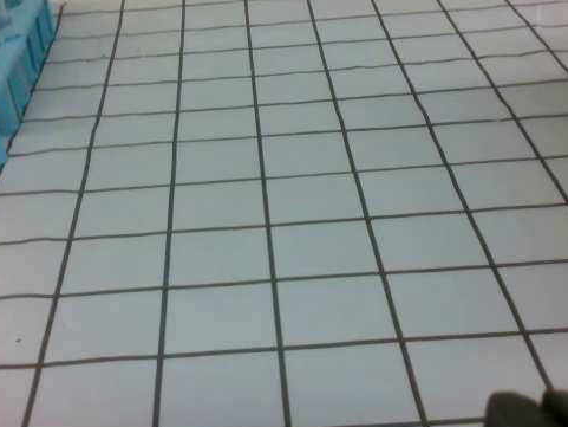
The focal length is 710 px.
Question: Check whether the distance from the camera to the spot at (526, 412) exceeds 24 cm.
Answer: no

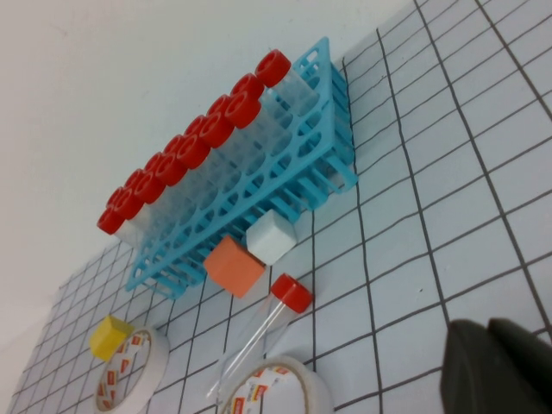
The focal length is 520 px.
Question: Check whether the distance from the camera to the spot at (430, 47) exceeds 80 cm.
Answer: no

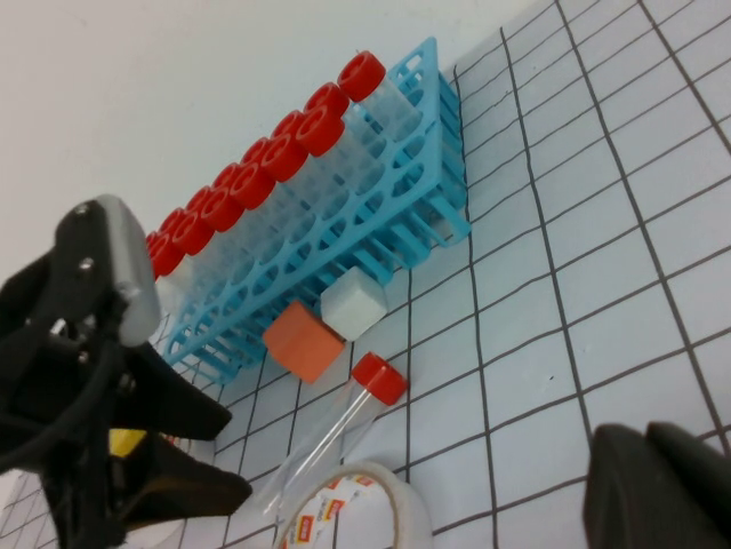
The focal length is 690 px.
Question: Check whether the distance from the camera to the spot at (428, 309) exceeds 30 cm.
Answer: yes

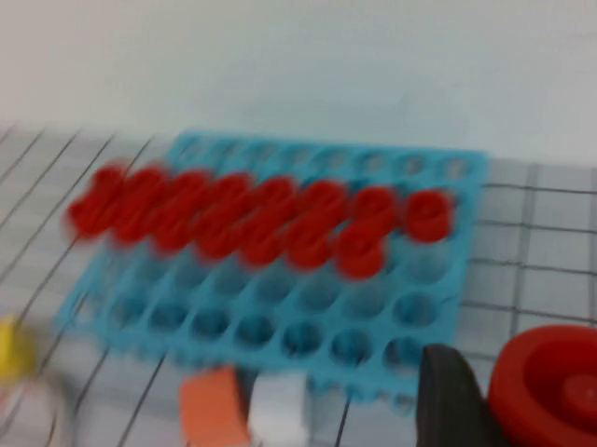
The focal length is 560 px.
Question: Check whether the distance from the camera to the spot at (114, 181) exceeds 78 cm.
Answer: no

